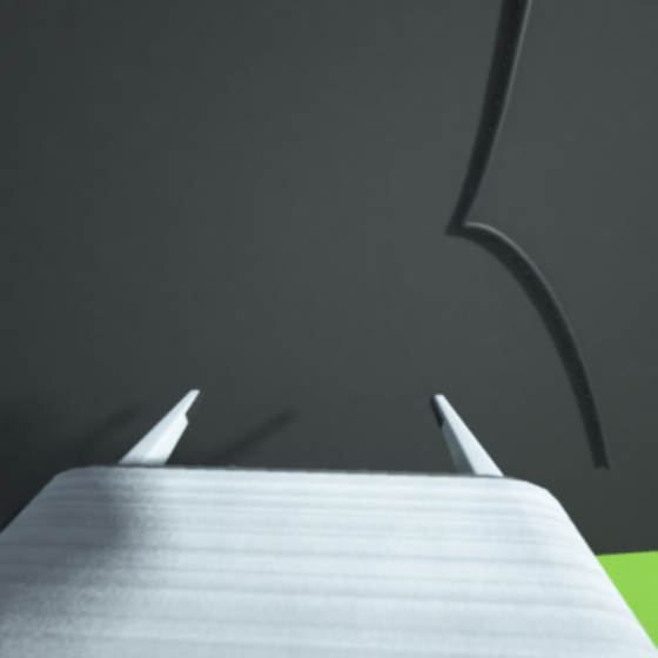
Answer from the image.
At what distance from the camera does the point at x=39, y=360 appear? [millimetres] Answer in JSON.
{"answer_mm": 188}

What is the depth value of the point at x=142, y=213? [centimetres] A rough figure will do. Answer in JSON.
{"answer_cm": 14}

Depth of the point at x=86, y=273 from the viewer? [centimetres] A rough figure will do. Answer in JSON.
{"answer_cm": 16}

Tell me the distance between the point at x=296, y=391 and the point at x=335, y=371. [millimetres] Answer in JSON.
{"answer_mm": 33}

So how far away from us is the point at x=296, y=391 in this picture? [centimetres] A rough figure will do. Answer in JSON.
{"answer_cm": 20}

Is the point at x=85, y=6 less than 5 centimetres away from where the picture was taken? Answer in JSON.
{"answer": false}

